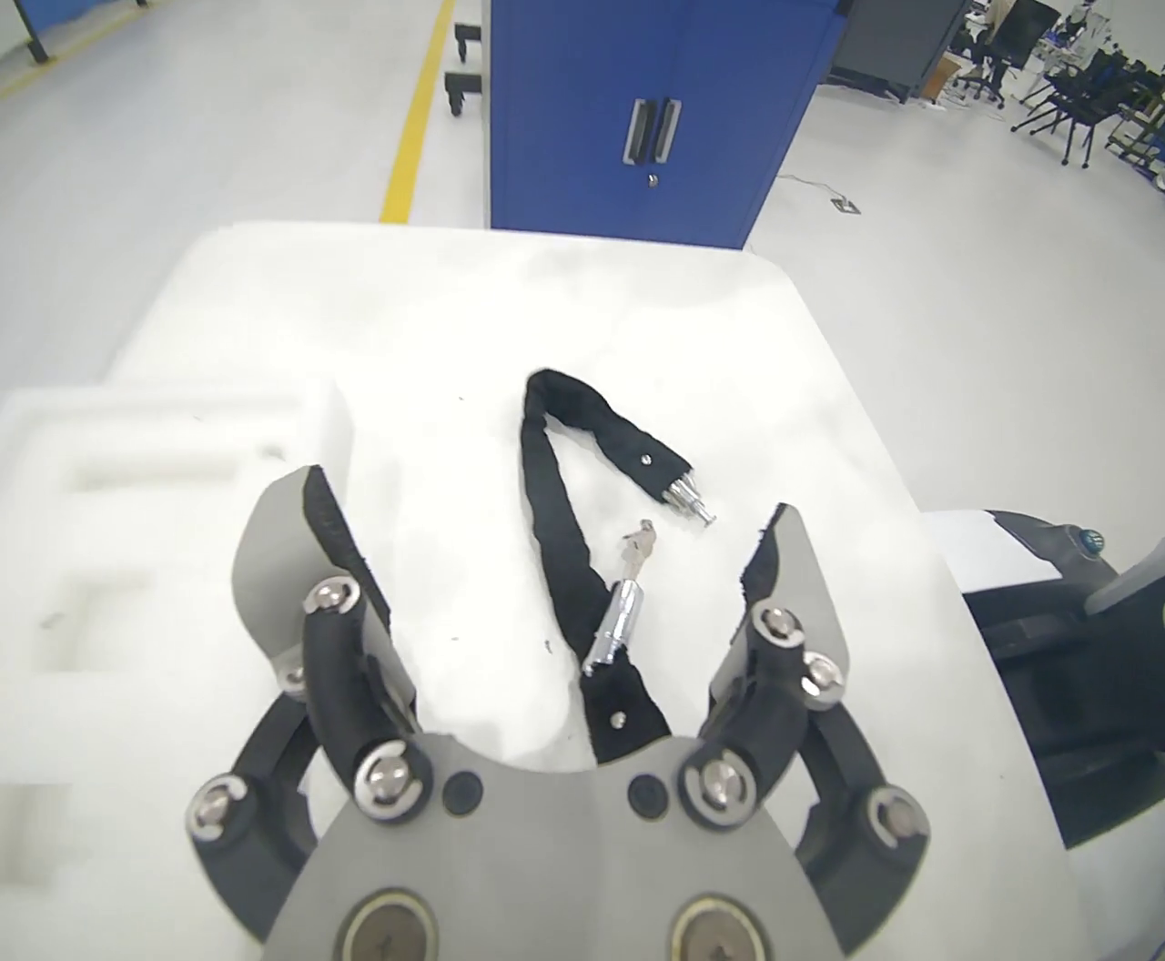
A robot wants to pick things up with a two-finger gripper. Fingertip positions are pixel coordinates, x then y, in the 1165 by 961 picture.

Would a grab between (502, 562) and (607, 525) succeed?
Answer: Yes

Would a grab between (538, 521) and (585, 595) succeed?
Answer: No

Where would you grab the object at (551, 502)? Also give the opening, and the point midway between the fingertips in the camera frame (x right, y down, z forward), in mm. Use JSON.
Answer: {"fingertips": [[517, 541], [594, 528]], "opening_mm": 49, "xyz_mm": [0, 29, 269]}

